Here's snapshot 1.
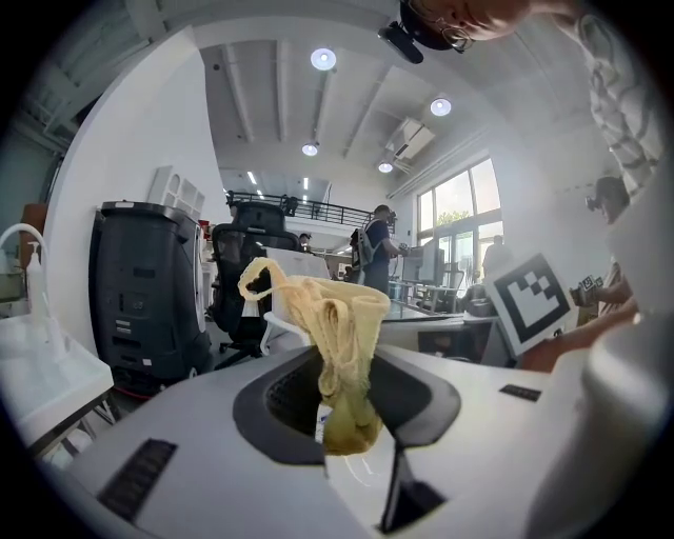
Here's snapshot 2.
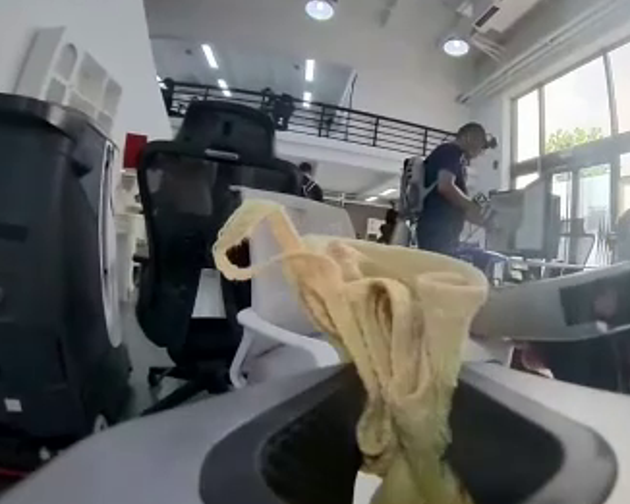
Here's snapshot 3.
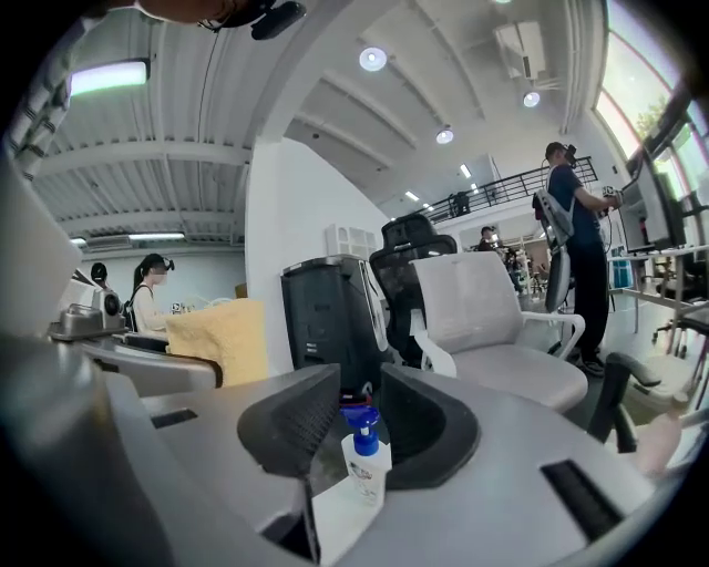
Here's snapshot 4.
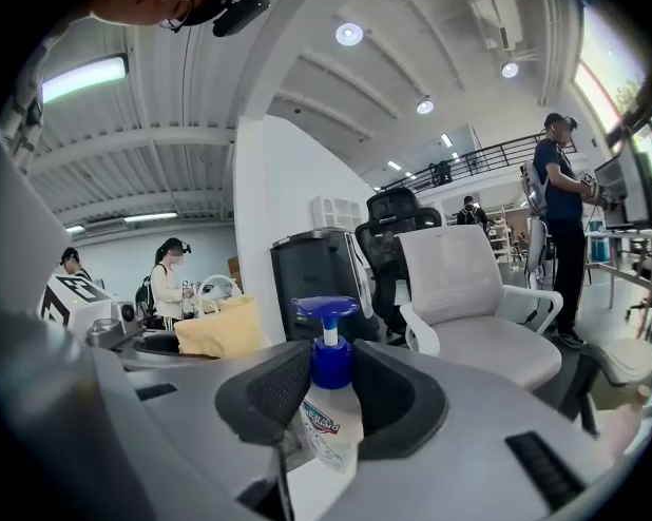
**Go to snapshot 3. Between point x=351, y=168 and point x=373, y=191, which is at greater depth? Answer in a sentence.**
Between point x=351, y=168 and point x=373, y=191, the more distant from the lens is point x=373, y=191.

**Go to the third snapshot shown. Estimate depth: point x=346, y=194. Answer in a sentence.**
The depth of point x=346, y=194 is 3.01 m.

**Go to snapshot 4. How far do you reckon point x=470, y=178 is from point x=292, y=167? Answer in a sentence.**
In the real scene, point x=470, y=178 and point x=292, y=167 are separated by 4.95 m, point to point.

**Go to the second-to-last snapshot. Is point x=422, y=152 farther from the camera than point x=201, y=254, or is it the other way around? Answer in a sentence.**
Comparing point x=201, y=254 and point x=422, y=152, the more distant object is point x=422, y=152.

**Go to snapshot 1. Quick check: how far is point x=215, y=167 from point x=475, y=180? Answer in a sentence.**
The vector from point x=215, y=167 to point x=475, y=180 has a length of 6.29 m.

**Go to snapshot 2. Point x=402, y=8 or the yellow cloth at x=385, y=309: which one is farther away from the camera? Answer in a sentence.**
In terms of distance to the camera, between point x=402, y=8 and the yellow cloth at x=385, y=309 the larger belongs to point x=402, y=8.

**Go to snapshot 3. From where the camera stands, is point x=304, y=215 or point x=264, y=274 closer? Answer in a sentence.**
In the comparison between point x=304, y=215 and point x=264, y=274, the closer to the camera is point x=264, y=274.

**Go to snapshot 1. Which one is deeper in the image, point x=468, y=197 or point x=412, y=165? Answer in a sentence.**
Of the two, point x=412, y=165 and point x=468, y=197, the farther is point x=412, y=165.

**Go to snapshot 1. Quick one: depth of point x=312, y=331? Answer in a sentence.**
From where the picture was taken, point x=312, y=331 is about 0.10 m away.

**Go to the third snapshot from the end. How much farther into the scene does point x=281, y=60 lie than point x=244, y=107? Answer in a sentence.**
Depth-wise, point x=281, y=60 exceeds point x=244, y=107 by 4.76 m.

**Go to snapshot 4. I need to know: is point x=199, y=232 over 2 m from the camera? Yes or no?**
Yes

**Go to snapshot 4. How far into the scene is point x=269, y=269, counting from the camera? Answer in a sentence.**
Point x=269, y=269 sits 1.29 m from the camera.

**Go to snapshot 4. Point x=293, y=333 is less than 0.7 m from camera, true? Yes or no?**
No

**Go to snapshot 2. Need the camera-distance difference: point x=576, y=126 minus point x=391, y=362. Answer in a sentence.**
The depth gap between point x=391, y=362 and the farther point x=576, y=126 is 3.20 m.

